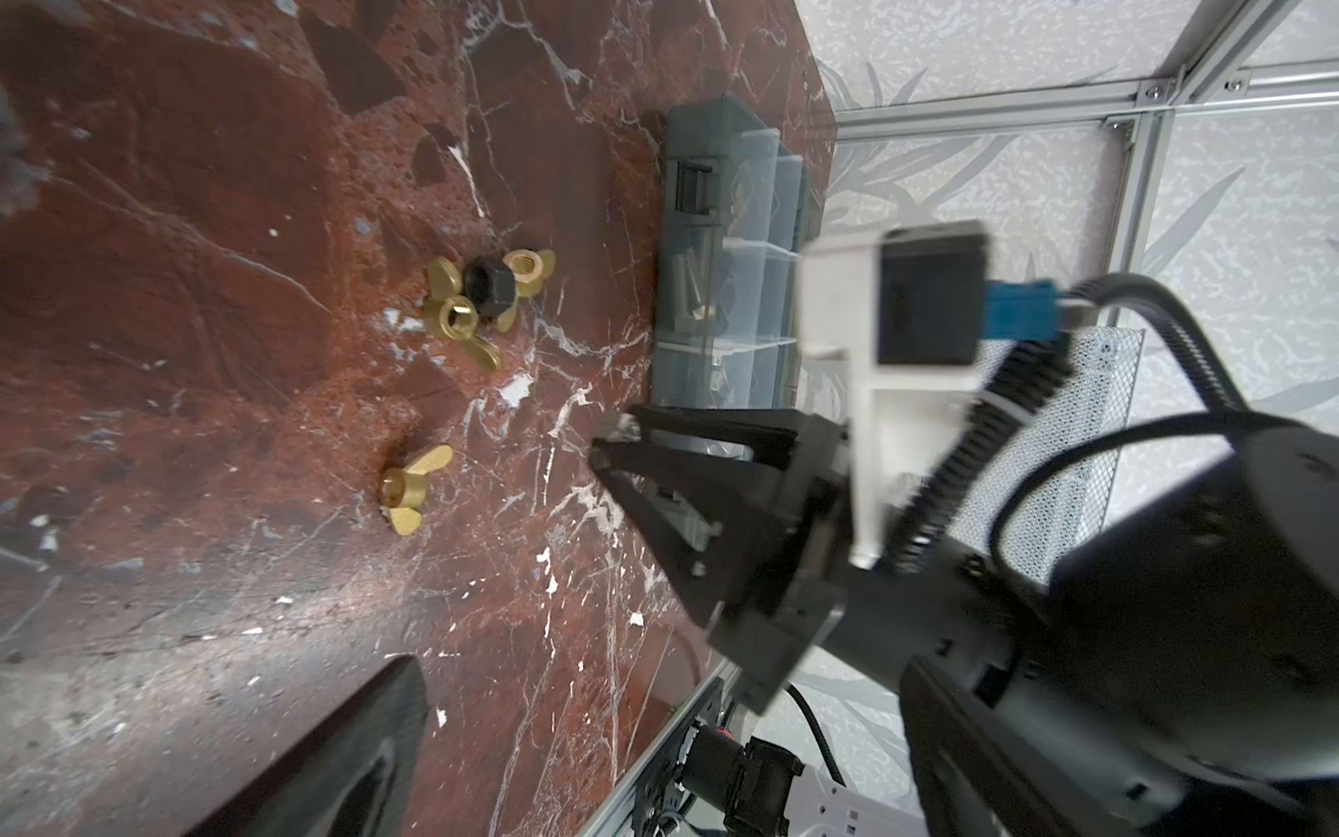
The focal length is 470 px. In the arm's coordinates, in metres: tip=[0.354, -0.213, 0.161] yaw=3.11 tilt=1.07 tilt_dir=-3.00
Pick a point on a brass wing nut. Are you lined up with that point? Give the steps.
Brass wing nut: pixel (402, 492)
Spot straight below the gripper: (297, 506)
Gap right in the image ≈ 0.029 m
Gap up in the image ≈ -0.004 m
Image right, in the arm's axes = (cos(yaw), sin(yaw)) = (cos(3.11), sin(3.11)) = (-1.000, 0.032)
Image up, in the arm's axes = (-sin(yaw), cos(yaw)) = (-0.032, -1.000)
Move = gap right × image right + gap up × image up = 0.029 × (-1.000, 0.032) + (-0.004) × (-0.032, -1.000) = (-0.029, 0.005) m
Target = tip + move = (0.354, -0.213) + (-0.029, 0.005) = (0.325, -0.208) m
Distance to move = √((-0.029)² + 0.005²) = 0.029 m
Lined up (within 0.02 m)? 0.029 ≥ 0.02, so no
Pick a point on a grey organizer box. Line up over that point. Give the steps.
Grey organizer box: pixel (718, 161)
Spot straight below the gripper: (297, 506)
Gap right in the image ≈ 0.233 m
Gap up in the image ≈ 0.128 m
Image right, in the arm's axes = (cos(yaw), sin(yaw)) = (cos(3.11), sin(3.11)) = (-1.000, 0.032)
Image up, in the arm's axes = (-sin(yaw), cos(yaw)) = (-0.032, -1.000)
Move = gap right × image right + gap up × image up = 0.233 × (-1.000, 0.032) + 0.128 × (-0.032, -1.000) = (-0.237, -0.121) m
Target = tip + move = (0.354, -0.213) + (-0.237, -0.121) = (0.117, -0.334) m
Distance to move = √((-0.237)² + (-0.121)²) = 0.266 m
Already lined up (within 0.02 m)? 0.266 ≥ 0.02, so no
